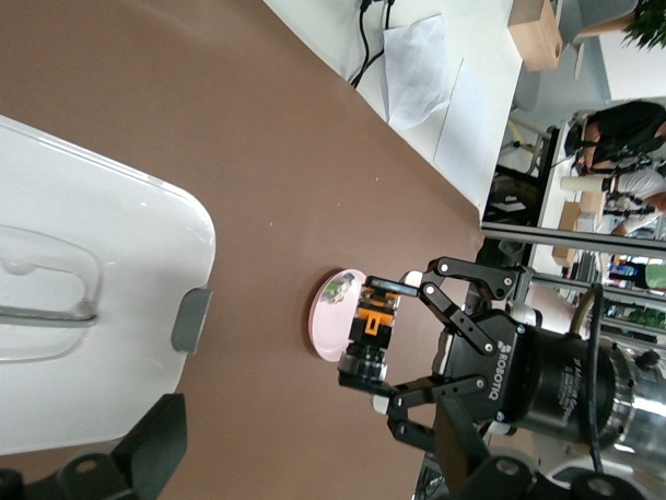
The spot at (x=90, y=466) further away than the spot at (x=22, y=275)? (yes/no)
no
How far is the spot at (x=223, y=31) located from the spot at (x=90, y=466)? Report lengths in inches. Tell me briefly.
Going straight from the spot at (x=223, y=31) to the spot at (x=90, y=466) covers 22.7 inches.
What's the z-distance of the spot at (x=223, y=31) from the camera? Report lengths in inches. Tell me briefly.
The distance from the camera to the spot at (x=223, y=31) is 22.1 inches.
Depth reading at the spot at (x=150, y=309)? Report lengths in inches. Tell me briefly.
The camera sees the spot at (x=150, y=309) at a depth of 15.1 inches.
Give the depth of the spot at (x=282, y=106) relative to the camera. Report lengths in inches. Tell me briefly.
The spot at (x=282, y=106) has a depth from the camera of 25.9 inches.
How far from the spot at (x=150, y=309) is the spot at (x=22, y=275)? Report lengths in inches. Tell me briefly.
As the crow flies, the spot at (x=22, y=275) to the spot at (x=150, y=309) is 4.1 inches.
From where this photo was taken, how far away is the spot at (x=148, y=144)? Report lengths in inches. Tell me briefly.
The camera sees the spot at (x=148, y=144) at a depth of 20.1 inches.
